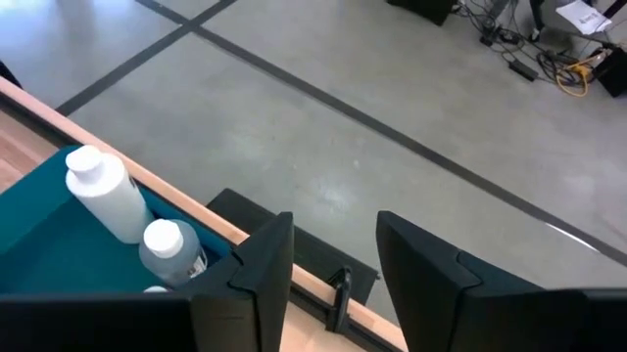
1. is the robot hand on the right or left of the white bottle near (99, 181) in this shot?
right
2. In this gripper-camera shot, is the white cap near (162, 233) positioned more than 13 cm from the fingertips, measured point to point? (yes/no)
Yes.
